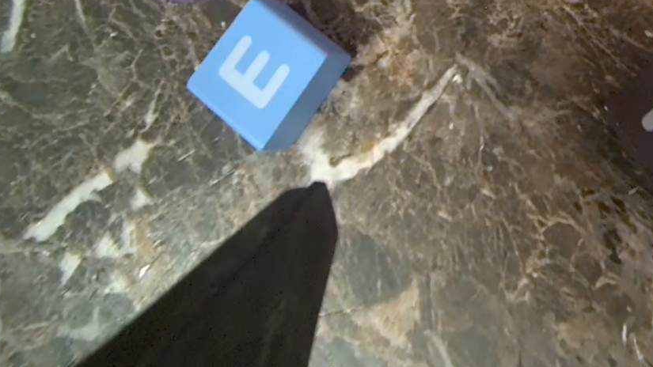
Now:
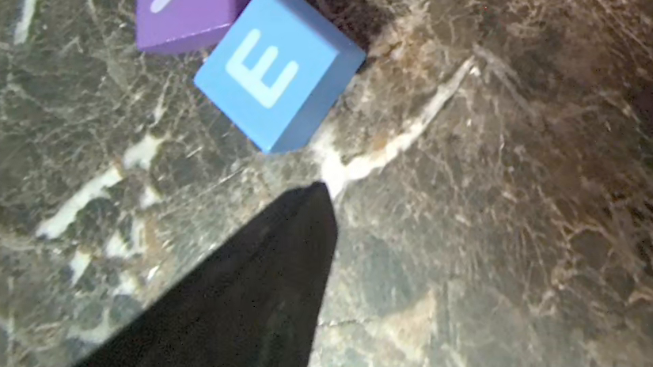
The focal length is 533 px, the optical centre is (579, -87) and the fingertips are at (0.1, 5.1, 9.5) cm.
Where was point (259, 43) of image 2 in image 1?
[251, 48]
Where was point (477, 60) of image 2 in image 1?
[459, 68]
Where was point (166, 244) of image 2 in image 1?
[157, 244]
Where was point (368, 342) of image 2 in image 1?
[354, 330]
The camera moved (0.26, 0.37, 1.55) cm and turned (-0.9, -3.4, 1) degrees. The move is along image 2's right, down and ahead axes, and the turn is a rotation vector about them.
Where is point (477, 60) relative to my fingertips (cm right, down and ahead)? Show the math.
Same point in image 1: (459, 68)
Lens distortion: small
Corrected for the turn = (459, 68) rotated by (0.9, 3.4, -1) degrees = (495, 59)
Shift in x = 495 − 477 = 18 px
Pixels from centre = 495 − 579 = -84 px
Depth = (focal length × move right − pixels from centre × move ahead) / shift = (533 × 0.26 − (-84) × 1.55) / 18 = (138.58 − (-130.2)) / 18 = 268.78 / 18 = 14.9 cm
Right of the camera ≈ -2.9 cm
Down from the camera ≈ 3.8 cm
From the fingertips = (right, down, depth) − fingertips = (-2.9, 3.8, 14.9) − (0.1, 5.1, 9.5) = (-3.0, -1.3, 5.4) cm
Between the fingers? no
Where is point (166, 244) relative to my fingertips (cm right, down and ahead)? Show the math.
Same point in image 1: (157, 244)
Lens distortion: small
Corrected for the turn = (157, 244) rotated by (0.9, 3.4, -1) degrees = (215, 225)
Shift in x = 215 − 166 = 49 px
Pixels from centre = 215 − 579 = -364 px
Depth = (focal length × move right − pixels from centre × move ahead) / shift = (533 × 0.26 − (-364) × 1.55) / 49 = (138.58 − (-564.2)) / 49 = 702.78 / 49 = 14.3 cm
Right of the camera ≈ -11.1 cm
Down from the camera ≈ 8.3 cm
From the fingertips = (right, down, depth) − fingertips = (-11.1, 8.3, 14.3) − (0.1, 5.1, 9.5) = (-11.2, 3.2, 4.8) cm
Between the fingers? no
